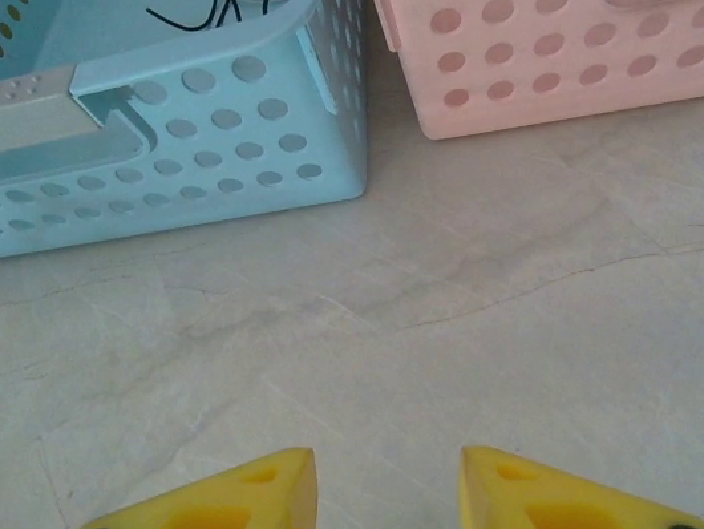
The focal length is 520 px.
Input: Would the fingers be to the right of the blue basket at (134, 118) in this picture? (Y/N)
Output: Y.
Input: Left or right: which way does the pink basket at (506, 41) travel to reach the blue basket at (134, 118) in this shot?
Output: left
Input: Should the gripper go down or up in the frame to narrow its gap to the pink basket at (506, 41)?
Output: up
